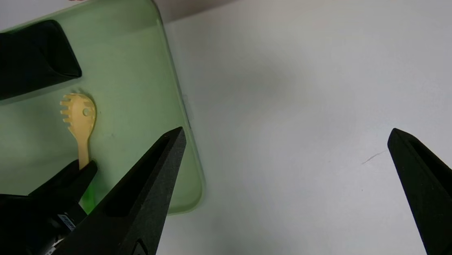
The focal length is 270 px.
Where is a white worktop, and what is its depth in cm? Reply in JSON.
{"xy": [285, 204], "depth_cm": 32.5}
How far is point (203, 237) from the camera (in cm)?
35.0
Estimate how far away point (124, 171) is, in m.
0.346
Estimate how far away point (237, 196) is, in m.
0.332
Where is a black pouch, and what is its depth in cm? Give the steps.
Pixel: (36, 59)
Edge pixels: (24, 27), (41, 88)
Size in pixels = √((41 - 24)² + (88 - 27)²) = 63 px
Actual size ≈ 7.2 cm
Distance from the camera = focal length · actual size / size in pixels = 270 · 7.2 / 63 = 30.9 cm
